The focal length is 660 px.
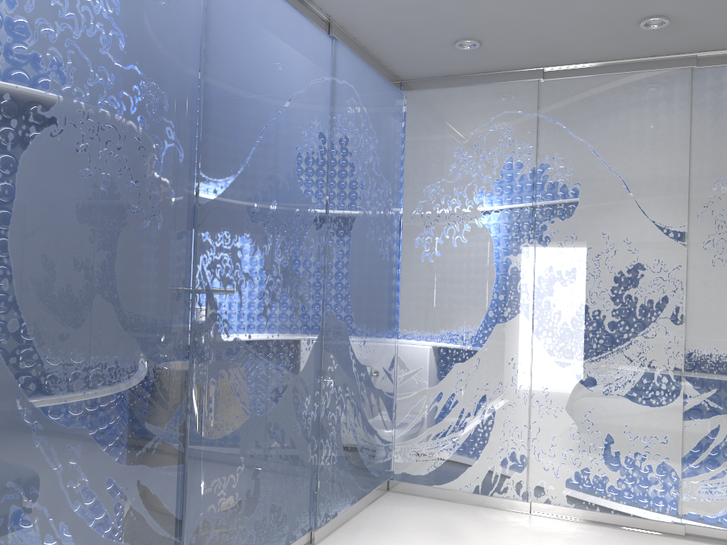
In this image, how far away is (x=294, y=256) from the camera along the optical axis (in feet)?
10.5

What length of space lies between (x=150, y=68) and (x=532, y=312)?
2.67 meters

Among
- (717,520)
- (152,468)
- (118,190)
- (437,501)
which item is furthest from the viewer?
(437,501)

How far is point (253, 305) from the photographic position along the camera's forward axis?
114 inches

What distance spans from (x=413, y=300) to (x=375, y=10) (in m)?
1.84

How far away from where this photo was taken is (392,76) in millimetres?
4288

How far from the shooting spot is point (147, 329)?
7.62 ft

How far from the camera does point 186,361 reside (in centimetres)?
252

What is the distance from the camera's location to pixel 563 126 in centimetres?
404

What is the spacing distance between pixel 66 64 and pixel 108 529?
1.48 m

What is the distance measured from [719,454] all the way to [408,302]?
6.58 ft

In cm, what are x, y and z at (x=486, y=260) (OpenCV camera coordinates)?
(78, -8, 418)

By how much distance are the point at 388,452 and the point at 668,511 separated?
1.71 metres

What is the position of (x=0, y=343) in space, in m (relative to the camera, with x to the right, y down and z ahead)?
(-0.99, 0.19, 1.80)

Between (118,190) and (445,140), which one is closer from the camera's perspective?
(118,190)

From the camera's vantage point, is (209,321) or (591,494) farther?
(591,494)

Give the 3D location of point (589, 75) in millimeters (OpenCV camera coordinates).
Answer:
(1368, -1192, 3985)

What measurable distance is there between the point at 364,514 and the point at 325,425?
0.77 metres

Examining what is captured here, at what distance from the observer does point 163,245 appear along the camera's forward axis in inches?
94.0

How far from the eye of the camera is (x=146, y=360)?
232cm

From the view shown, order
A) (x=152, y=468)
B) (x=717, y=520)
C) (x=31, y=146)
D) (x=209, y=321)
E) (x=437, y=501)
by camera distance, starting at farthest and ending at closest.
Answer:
(x=437, y=501), (x=717, y=520), (x=209, y=321), (x=152, y=468), (x=31, y=146)

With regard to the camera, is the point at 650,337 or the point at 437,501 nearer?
the point at 650,337

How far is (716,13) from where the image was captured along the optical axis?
322 centimetres
